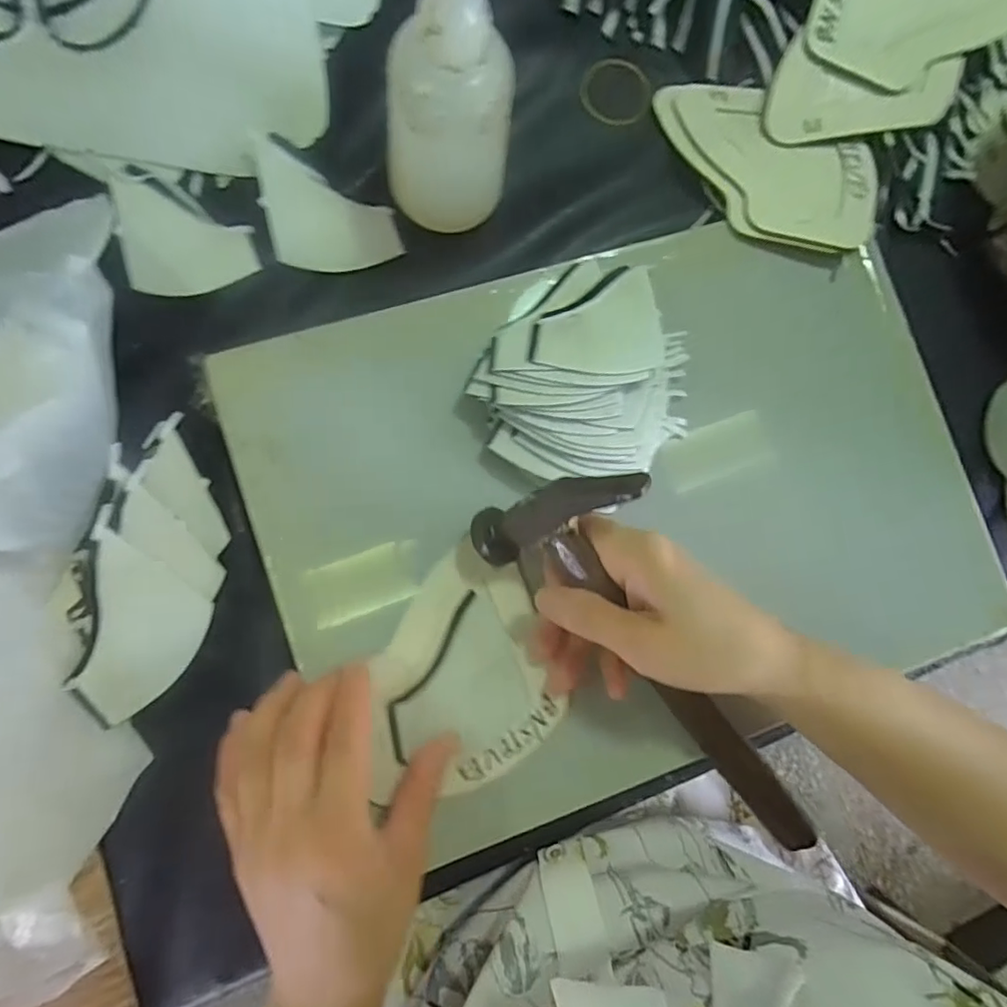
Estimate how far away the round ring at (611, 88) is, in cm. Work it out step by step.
Edges: (579, 92), (652, 92)
Physical size across the view: about 4.7 cm
Apparent size = 652 - 579 = 73 px
Focal length: about 590 px
Depth = focal length * physical size / apparent size = 590 * 4.7 / 73 = 38.0 cm
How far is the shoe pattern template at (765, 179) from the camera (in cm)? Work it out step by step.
Edges: (652, 106), (874, 221)
Physical size across the view: about 15.5 cm
Apparent size = sqrt((874 - 652)^2 + (221 - 106)^2) = 250 px
Depth = focal length * physical size / apparent size = 590 * 15.5 / 250 = 36.6 cm
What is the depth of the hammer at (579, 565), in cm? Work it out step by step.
Edges: (476, 512), (818, 842)
Physical size across the view: about 23.5 cm
Apparent size = sqrt((818 - 476)^2 + (842 - 512)^2) = 475 px
Depth = focal length * physical size / apparent size = 590 * 23.5 / 475 = 29.2 cm
